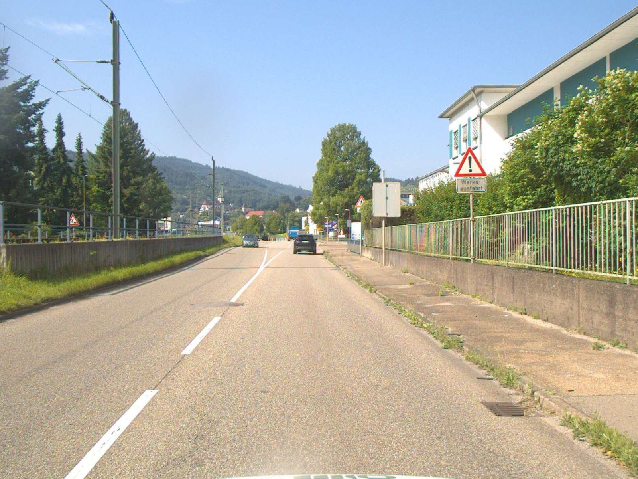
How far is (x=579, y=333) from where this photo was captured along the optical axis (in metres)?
9.57

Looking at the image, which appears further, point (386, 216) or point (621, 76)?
point (386, 216)

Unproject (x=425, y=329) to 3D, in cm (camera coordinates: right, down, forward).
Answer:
(181, 146, 1098)

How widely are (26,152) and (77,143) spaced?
26.1 meters

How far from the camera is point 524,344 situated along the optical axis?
29.1ft

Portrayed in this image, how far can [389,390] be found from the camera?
6600 mm

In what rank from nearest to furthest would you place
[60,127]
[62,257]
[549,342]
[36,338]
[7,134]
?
[549,342] → [36,338] → [62,257] → [7,134] → [60,127]

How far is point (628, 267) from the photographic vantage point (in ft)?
28.6

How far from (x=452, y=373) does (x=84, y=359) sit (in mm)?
4517

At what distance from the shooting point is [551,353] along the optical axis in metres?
8.01

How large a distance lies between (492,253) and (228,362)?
27.8ft

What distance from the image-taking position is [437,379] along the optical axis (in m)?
7.13

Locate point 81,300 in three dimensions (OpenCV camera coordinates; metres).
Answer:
(-5.65, 1.38, 15.23)

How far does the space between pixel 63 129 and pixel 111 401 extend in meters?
79.2

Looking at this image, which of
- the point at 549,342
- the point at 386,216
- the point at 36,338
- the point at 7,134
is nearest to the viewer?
the point at 549,342

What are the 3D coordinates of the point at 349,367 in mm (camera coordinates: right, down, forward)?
(365, 1459, 7743)

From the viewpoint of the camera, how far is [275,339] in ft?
32.2

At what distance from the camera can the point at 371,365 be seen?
7.91m

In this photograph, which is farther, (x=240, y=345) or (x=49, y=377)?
(x=240, y=345)

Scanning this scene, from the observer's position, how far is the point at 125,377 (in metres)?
6.95

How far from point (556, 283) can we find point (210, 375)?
6.24 metres

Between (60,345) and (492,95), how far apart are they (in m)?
27.6

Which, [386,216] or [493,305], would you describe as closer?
[493,305]
